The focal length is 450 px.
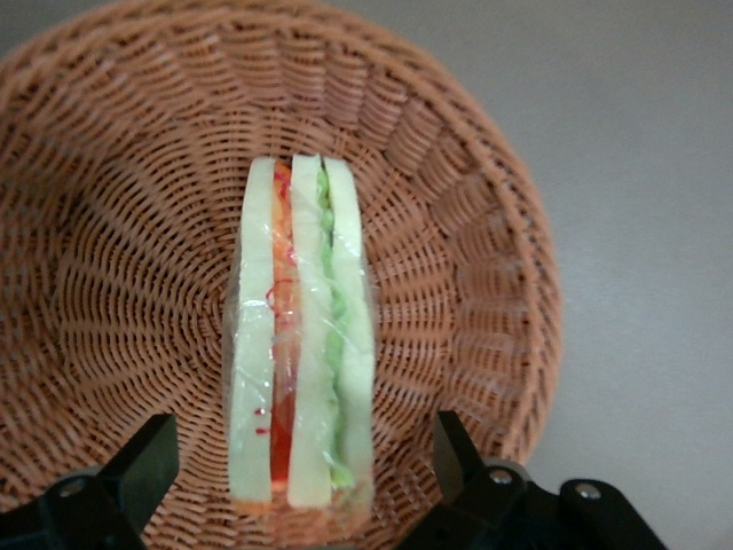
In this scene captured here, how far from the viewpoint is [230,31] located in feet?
0.599

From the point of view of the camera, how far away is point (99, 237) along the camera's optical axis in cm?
22.8

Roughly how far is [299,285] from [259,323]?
2.0cm

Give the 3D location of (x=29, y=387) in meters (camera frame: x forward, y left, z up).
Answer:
(0.225, 0.174, -0.055)

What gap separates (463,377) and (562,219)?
10.8cm

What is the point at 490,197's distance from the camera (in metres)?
0.199

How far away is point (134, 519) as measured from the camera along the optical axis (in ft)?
0.372

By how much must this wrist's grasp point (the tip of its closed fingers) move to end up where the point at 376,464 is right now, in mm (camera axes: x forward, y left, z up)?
(87, -16, -51)

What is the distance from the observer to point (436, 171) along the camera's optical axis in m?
0.213

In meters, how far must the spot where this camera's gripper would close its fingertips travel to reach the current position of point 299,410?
0.017

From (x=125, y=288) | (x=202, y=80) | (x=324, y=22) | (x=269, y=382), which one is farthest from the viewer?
(x=125, y=288)

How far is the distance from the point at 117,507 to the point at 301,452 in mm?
60

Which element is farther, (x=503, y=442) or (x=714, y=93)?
(x=714, y=93)

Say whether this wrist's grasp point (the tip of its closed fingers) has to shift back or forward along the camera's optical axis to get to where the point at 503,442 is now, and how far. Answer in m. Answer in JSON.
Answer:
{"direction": "forward", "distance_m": 0.046}

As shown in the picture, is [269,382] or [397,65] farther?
[397,65]

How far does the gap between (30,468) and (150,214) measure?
0.453ft

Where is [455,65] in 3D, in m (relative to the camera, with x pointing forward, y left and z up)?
(0.241, -0.047, 0.117)

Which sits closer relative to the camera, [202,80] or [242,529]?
[202,80]

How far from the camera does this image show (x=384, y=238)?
234mm

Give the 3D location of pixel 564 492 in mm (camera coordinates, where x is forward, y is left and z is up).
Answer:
(106, -47, -51)

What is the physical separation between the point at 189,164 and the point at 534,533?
212mm

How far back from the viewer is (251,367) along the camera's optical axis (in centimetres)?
15.3

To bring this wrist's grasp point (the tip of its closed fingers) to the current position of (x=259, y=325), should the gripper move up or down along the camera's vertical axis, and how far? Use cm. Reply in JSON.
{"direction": "up", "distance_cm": 3.6}

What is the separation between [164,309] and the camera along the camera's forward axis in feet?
0.774

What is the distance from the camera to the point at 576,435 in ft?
0.893

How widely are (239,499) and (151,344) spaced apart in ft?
0.393

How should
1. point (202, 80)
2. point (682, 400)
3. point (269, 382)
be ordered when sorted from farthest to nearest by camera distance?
1. point (682, 400)
2. point (202, 80)
3. point (269, 382)
